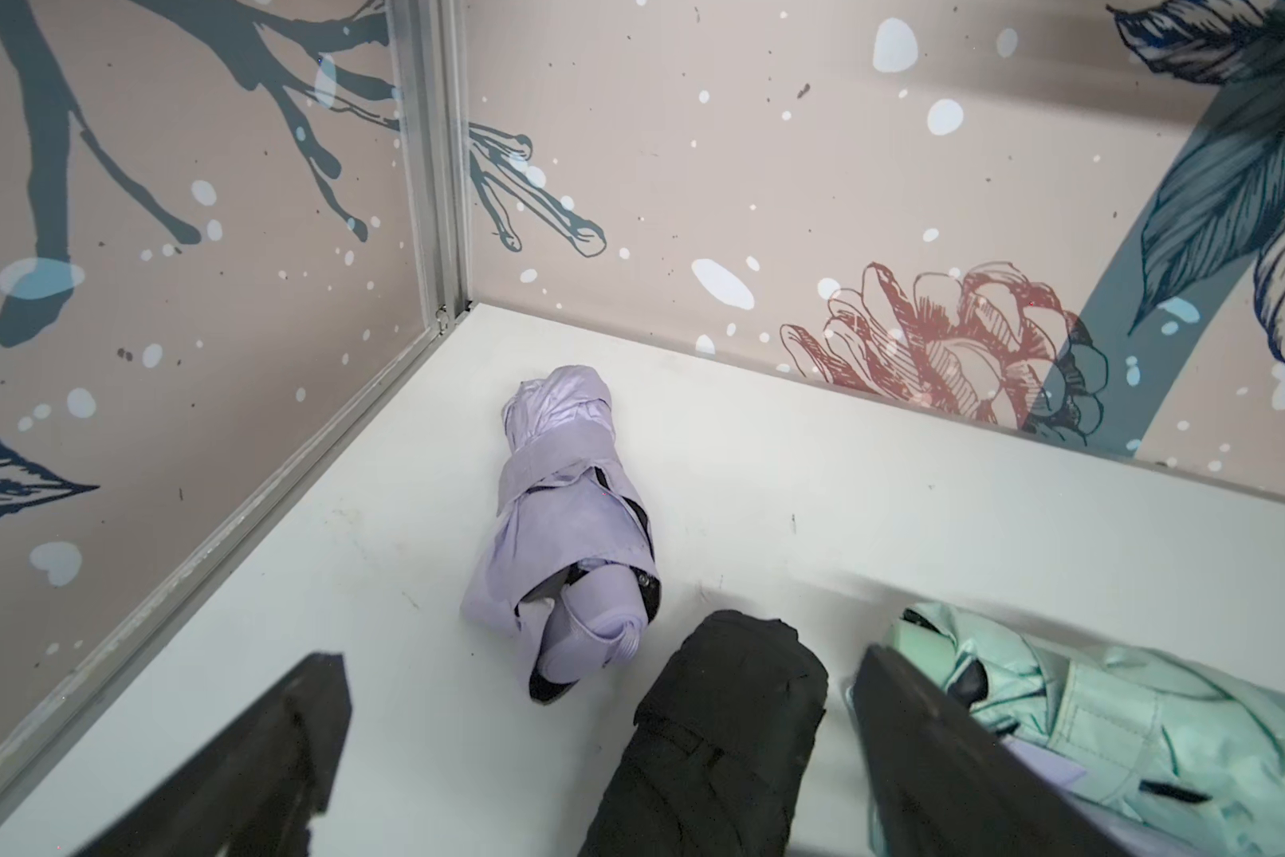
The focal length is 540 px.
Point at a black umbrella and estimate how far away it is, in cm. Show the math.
Pixel: (716, 736)
Opposite edges: (633, 725), (804, 773)
Apparent size = sqrt((804 - 633)^2 + (773 - 725)^2) = 178 px
Physical size ≈ 6.7 cm
Distance from the camera = focal length * physical size / apparent size = 540 * 6.7 / 178 = 20.3 cm
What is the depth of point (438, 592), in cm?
28.9
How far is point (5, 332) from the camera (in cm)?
23.3
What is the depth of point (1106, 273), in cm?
41.4
